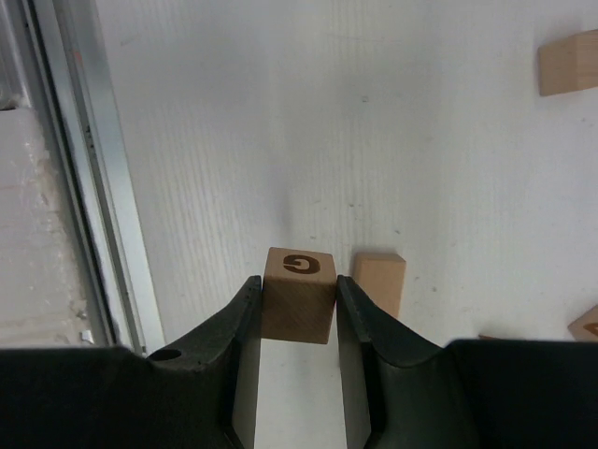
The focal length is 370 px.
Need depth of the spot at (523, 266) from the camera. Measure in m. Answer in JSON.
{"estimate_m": 0.253}
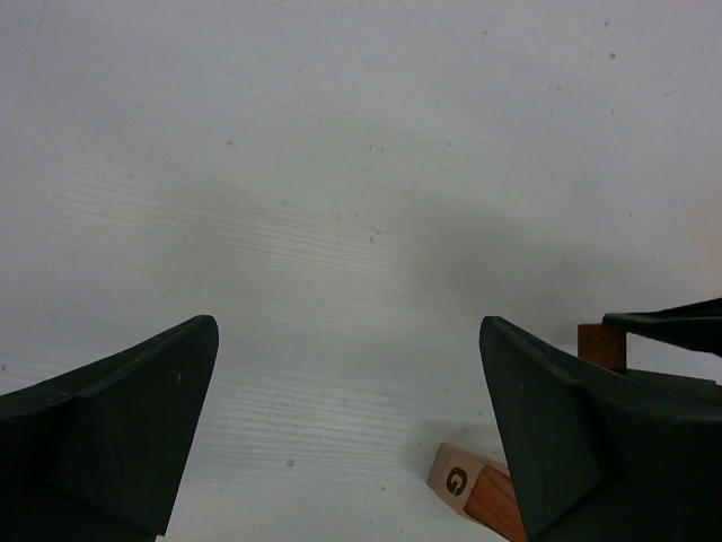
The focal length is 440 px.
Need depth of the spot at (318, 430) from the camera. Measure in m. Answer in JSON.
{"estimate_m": 0.270}
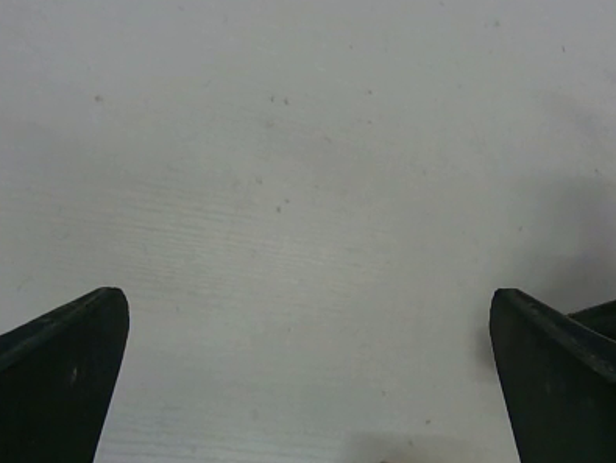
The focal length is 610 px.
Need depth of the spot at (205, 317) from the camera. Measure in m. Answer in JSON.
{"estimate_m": 0.304}
